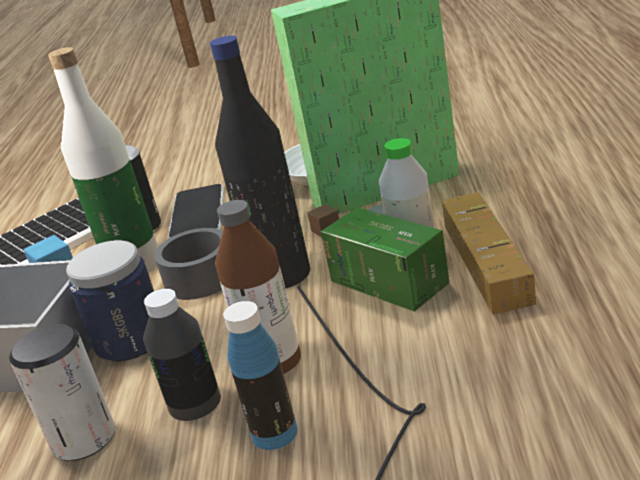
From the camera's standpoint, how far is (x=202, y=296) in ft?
3.44

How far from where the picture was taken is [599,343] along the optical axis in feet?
2.74

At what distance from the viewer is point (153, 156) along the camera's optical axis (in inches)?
58.76

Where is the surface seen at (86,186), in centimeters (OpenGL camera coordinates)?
(-29.0, 6.6, -105.9)

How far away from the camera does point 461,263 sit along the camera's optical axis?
100.8cm

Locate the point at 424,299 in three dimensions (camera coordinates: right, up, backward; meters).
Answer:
(0.116, -0.066, -0.947)

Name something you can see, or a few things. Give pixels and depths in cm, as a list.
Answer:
- box [489, 254]: 93.8 cm

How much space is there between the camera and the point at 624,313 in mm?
869

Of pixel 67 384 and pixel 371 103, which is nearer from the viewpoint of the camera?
pixel 67 384

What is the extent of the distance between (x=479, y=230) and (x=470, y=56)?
2.432 ft

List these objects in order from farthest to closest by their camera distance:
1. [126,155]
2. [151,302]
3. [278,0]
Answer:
[278,0], [126,155], [151,302]

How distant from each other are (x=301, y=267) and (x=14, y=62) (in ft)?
5.11

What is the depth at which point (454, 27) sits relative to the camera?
5.958 feet

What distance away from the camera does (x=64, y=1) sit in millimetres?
2890

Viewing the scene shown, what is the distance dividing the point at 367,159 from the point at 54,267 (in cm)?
42.9

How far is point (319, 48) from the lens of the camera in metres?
1.07

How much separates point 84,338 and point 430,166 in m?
0.52
